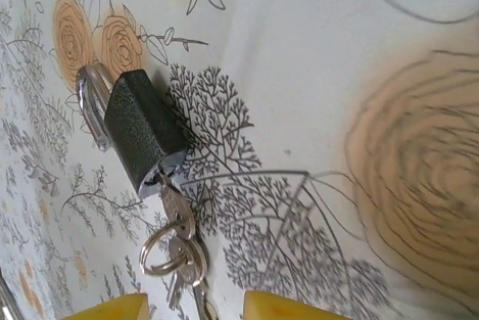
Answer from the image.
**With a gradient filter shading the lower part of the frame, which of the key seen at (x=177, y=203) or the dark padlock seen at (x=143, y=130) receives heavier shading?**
The key

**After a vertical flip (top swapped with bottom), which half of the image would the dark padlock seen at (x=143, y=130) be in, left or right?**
Left

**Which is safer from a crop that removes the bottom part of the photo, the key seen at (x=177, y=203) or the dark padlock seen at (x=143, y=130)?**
The dark padlock

